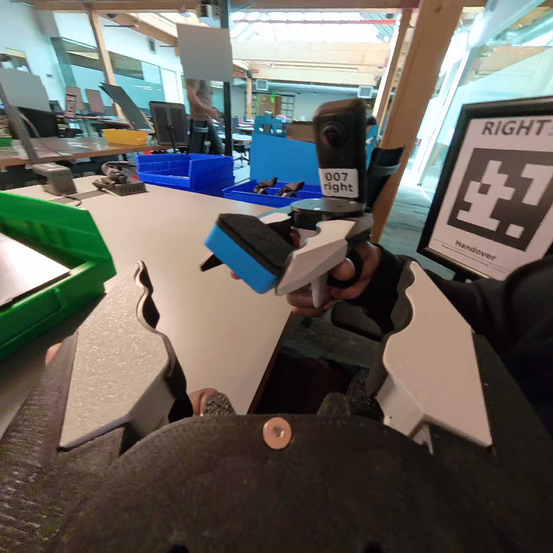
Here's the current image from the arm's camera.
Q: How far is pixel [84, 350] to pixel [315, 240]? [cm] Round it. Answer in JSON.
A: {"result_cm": 13}
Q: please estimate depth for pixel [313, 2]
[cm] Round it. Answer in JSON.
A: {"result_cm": 417}
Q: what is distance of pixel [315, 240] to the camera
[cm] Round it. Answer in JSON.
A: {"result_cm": 15}
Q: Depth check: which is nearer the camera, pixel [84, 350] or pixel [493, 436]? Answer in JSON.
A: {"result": "pixel [493, 436]"}
